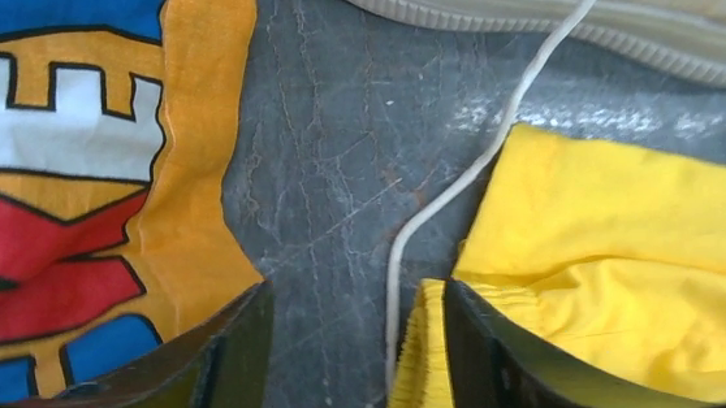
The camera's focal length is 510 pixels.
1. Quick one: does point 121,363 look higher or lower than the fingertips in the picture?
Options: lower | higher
lower
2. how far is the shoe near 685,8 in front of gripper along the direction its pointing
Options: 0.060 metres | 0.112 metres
0.112 metres
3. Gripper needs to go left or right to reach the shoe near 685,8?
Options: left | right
right
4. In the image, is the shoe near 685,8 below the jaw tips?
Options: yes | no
no
